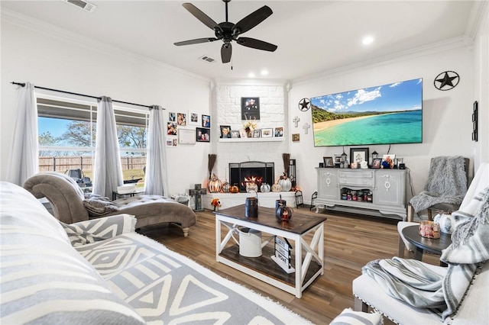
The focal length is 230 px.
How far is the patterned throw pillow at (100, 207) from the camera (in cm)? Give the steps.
Opposite edges: (84, 206), (117, 207)
Actual size ≈ 36.6 cm
Apparent size = √((117 − 84)² + (207 − 206)²) = 33 px
Depth = focal length × actual size / apparent size = 230 × 36.6 / 33 = 255.1 cm
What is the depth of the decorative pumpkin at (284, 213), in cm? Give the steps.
Opposite edges: (275, 213), (292, 213)
Actual size ≈ 15.0 cm
Apparent size = 292 − 275 = 17 px
Depth = focal length × actual size / apparent size = 230 × 15.0 / 17 = 202.9 cm
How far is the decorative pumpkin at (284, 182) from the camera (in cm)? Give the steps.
Opposite edges: (284, 173), (284, 191)
Actual size ≈ 38.9 cm
Apparent size = 191 − 173 = 18 px
Depth = focal length × actual size / apparent size = 230 × 38.9 / 18 = 497.1 cm
